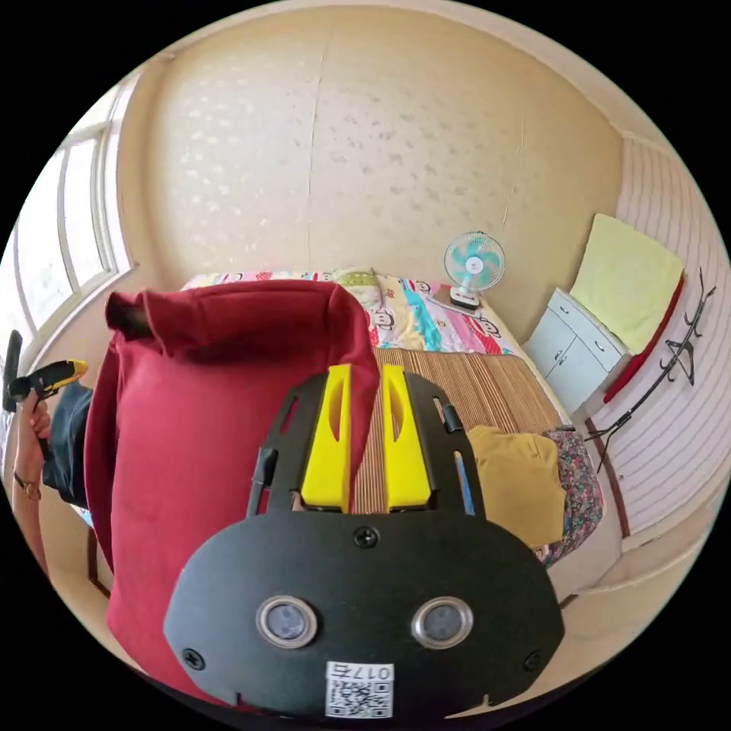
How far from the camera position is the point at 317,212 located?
45.51 inches

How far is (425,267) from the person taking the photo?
148.0 centimetres

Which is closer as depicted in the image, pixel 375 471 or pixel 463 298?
pixel 375 471

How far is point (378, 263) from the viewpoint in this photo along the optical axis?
4.733 ft

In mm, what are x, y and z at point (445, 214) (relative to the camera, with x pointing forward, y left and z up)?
(1174, -540, 1087)

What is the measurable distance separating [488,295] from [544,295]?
67.5cm

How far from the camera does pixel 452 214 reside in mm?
1170

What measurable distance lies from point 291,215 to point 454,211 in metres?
1.112

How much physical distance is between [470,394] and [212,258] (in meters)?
1.947

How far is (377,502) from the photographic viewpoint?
19.64 inches

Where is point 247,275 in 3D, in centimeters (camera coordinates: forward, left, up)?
(134.4, 88.1, 72.1)

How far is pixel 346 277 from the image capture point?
1.297 meters

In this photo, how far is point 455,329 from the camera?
3.687 ft

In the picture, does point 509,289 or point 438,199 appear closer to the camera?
point 438,199

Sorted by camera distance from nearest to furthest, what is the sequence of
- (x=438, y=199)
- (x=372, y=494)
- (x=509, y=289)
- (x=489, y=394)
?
(x=372, y=494)
(x=489, y=394)
(x=438, y=199)
(x=509, y=289)

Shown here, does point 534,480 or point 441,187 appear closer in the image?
point 534,480

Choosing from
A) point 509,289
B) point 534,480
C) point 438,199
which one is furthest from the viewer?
point 509,289

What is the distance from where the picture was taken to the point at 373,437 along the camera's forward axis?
0.621 metres

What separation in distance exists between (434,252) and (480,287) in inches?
17.31

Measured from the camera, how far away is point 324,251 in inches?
53.32

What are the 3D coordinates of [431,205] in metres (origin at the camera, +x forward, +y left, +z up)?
(1.138, -0.429, 1.116)

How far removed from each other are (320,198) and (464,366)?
132.8 cm

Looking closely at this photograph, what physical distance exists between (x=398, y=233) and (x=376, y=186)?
0.354 m
